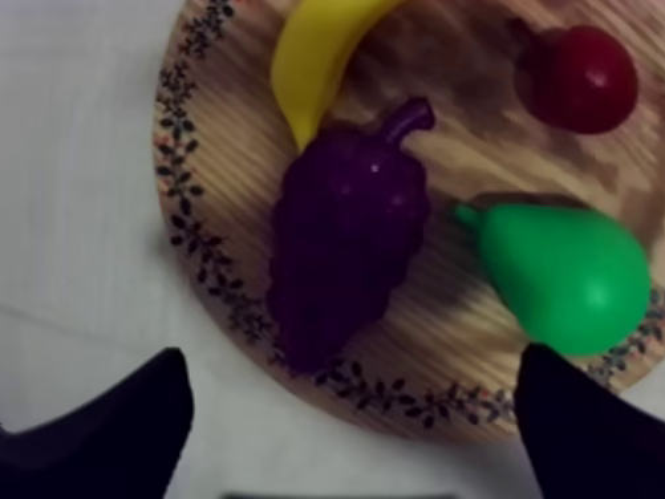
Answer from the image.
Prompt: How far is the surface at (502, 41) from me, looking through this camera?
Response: Looks like 0.215 m.

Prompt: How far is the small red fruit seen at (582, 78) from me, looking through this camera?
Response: Looks like 0.175 m.

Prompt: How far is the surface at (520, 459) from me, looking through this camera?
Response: Looks like 0.253 m.

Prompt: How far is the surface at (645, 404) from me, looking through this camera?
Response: Looks like 0.234 m.

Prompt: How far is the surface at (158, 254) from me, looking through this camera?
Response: Looks like 0.268 m.

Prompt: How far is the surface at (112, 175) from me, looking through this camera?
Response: Looks like 0.266 m.

